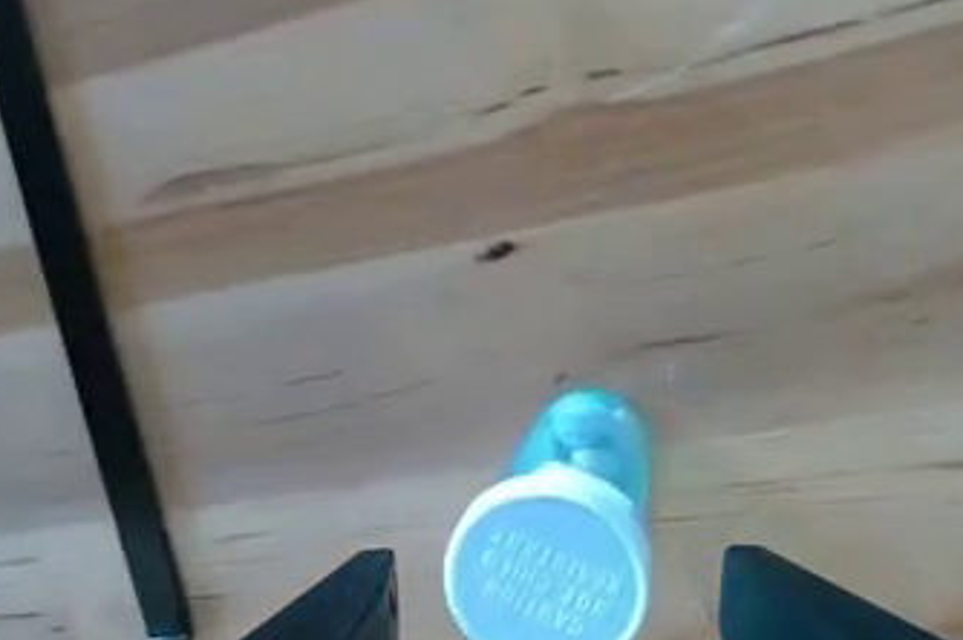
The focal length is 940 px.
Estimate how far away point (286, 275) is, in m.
0.182
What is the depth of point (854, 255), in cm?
16.0
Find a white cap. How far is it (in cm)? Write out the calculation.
Location: (546, 569)
Edge pixels: (445, 569), (647, 569)
Span in the image = 647 - 445 = 202 px
Physical span ≈ 2.5 cm
Depth = focal length * physical span / span in the image = 940 * 2.5 / 202 = 11.6 cm
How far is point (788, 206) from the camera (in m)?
0.160
